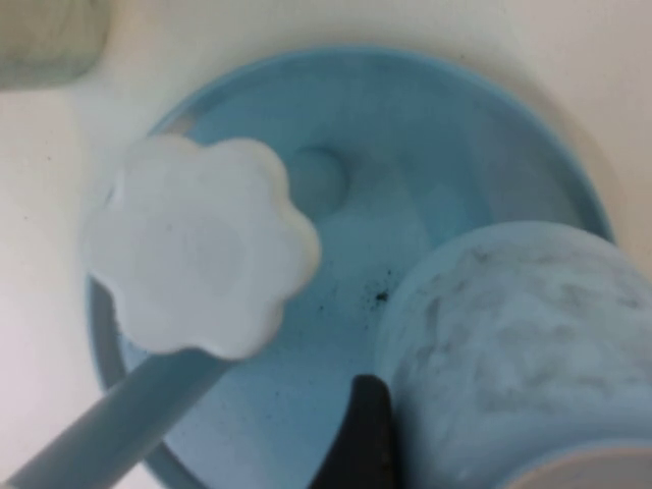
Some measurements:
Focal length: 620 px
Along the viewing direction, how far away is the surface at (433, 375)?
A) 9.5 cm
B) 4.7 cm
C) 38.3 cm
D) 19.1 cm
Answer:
A)
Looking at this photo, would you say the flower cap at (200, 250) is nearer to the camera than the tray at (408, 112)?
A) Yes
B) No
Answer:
A)
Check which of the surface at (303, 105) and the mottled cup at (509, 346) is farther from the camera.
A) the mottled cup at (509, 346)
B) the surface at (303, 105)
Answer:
B)
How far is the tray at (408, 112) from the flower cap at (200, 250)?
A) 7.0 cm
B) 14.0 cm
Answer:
B)
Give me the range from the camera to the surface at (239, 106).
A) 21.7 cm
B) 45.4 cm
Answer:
A)
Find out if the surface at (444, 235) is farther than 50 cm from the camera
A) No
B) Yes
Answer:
A)
